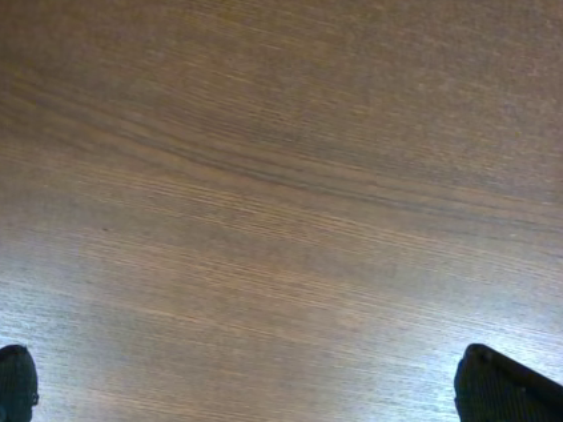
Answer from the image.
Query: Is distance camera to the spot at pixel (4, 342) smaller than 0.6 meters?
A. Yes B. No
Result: A
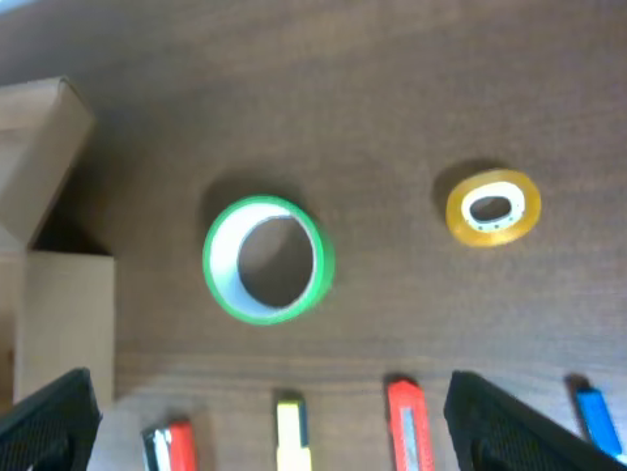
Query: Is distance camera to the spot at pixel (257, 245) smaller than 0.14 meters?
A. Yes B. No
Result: B
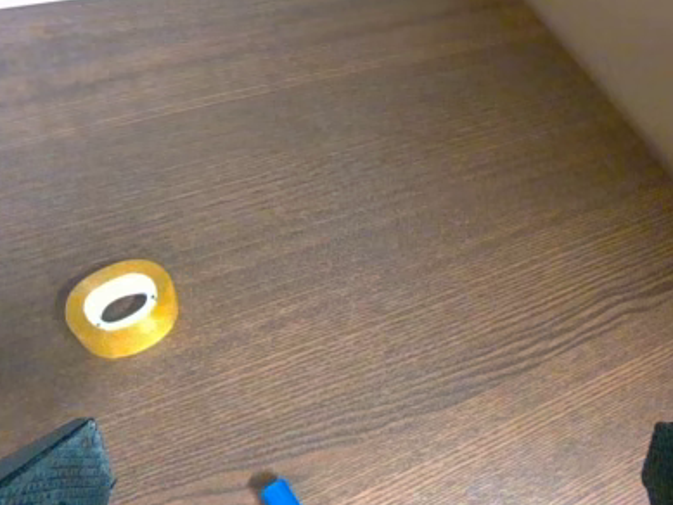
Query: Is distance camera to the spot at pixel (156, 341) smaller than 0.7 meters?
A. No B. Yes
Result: B
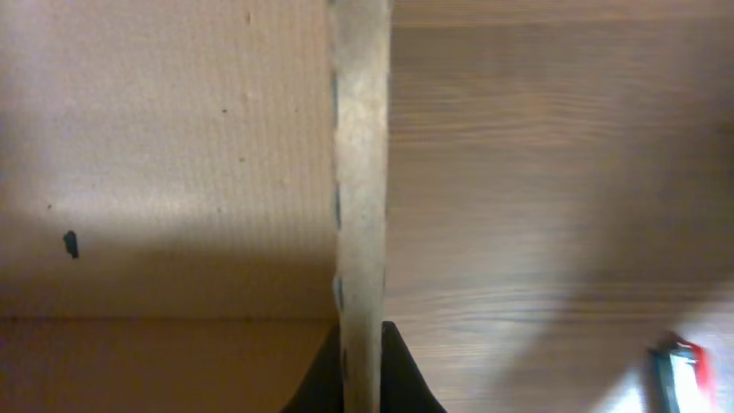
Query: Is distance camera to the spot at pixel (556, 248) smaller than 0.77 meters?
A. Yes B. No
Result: A
